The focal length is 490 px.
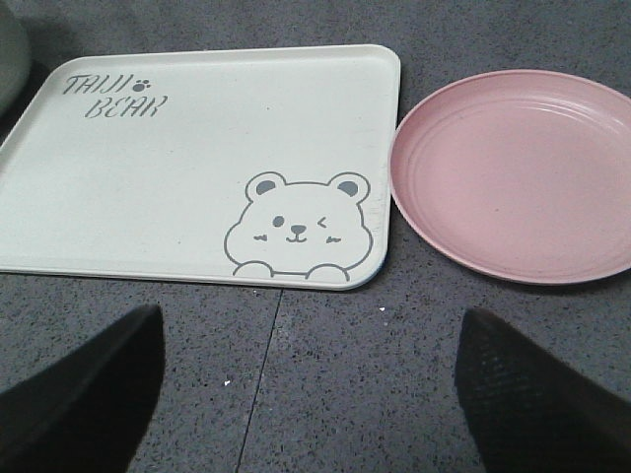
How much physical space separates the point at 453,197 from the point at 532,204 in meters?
0.06

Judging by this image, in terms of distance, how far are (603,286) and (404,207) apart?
0.14 metres

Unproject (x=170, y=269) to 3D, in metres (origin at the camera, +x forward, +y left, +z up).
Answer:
(0.376, 0.112, -0.037)

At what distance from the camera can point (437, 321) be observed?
0.33m

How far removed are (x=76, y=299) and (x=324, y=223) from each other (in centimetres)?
20.0

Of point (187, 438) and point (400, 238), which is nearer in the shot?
point (187, 438)

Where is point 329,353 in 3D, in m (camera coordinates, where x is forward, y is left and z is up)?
(0.324, -0.009, -0.088)

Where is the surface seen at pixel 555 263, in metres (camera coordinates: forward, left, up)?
(0.326, -0.158, -0.028)

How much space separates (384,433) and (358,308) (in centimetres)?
8.1

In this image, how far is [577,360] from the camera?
0.978 ft

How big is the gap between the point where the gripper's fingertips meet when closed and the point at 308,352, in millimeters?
214

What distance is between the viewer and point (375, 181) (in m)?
0.40

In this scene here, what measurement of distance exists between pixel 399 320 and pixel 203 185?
20.4 centimetres

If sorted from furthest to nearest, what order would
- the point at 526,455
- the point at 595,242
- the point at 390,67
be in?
the point at 390,67 > the point at 595,242 > the point at 526,455

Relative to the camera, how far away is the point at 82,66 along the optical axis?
55.0 centimetres

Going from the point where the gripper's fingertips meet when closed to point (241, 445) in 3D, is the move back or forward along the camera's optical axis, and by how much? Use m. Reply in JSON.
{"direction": "forward", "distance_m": 0.180}

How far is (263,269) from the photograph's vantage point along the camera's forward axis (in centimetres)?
36.4

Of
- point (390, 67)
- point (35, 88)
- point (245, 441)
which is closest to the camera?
point (245, 441)

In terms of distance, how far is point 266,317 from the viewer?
0.35m

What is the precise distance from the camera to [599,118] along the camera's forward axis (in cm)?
38.3

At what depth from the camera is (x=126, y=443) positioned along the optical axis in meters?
0.09

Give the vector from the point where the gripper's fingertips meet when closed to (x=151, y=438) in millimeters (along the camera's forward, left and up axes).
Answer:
(169, 96, -97)

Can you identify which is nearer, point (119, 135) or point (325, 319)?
point (325, 319)

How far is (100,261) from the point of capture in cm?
39.0

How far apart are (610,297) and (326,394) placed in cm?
19.2

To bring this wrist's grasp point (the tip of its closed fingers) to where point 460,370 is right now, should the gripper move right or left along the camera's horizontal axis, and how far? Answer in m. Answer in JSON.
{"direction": "right", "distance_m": 0.033}

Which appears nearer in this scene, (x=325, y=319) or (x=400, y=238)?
(x=325, y=319)
